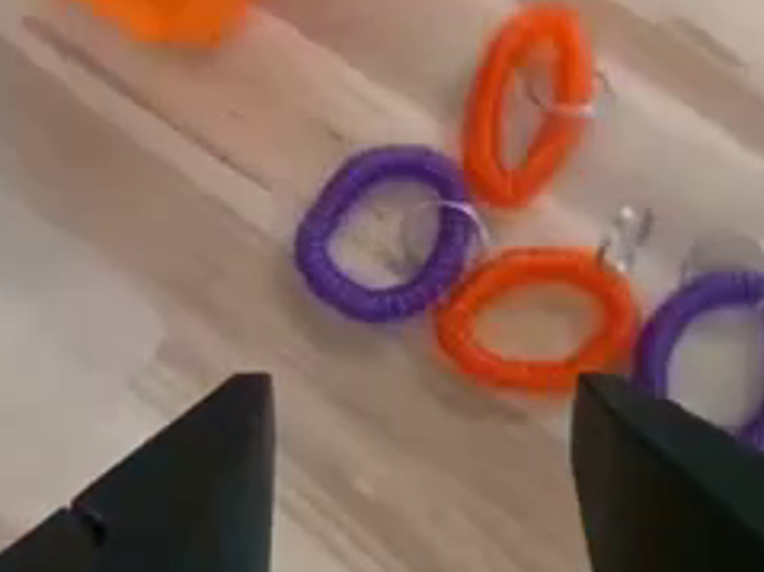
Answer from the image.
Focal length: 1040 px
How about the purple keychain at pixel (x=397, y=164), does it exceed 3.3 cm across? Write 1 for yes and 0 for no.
1

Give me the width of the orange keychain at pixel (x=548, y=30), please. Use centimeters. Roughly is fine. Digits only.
3

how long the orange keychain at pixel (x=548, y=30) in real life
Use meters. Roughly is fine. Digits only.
0.06

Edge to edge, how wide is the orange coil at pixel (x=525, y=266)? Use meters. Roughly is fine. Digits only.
0.04

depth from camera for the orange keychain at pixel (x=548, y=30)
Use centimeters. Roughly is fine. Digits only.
31

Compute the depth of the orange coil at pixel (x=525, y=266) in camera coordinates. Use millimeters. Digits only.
301

